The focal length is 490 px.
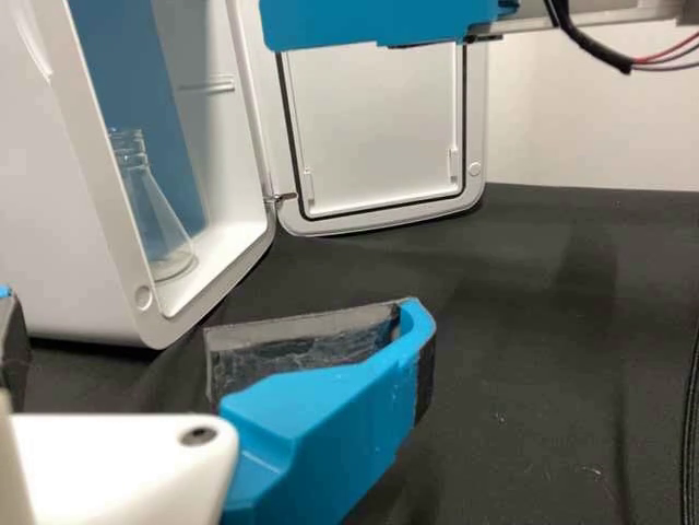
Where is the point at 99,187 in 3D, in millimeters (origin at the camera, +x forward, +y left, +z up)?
(331, 166, 51)

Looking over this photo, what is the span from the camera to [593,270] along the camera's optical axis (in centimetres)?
46.0

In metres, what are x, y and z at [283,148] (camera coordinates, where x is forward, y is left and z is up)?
(0.556, 0.072, 0.132)

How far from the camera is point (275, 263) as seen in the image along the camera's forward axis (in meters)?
0.547

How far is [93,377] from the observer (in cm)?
38.6

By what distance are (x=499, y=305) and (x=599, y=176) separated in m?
0.349

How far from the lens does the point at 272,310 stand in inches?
17.84

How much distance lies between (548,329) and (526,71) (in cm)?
40.7

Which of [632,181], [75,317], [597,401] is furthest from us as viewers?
[632,181]

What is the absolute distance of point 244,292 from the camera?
49.3 cm

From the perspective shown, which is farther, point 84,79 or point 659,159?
point 659,159

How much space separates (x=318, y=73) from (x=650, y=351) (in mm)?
408

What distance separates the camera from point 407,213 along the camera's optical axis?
60.7cm

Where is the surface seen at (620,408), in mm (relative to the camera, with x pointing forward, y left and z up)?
(302, -167, -88)

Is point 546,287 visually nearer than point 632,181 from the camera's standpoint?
Yes

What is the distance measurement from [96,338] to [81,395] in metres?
0.046

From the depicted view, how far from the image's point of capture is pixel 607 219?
0.563 metres

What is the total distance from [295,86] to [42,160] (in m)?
0.285

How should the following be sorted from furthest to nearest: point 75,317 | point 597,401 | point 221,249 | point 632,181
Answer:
1. point 632,181
2. point 221,249
3. point 75,317
4. point 597,401

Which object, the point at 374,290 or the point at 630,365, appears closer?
the point at 630,365

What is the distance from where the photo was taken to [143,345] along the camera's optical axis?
0.382 meters

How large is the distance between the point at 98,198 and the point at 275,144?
10.01 inches

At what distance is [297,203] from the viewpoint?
58.2cm
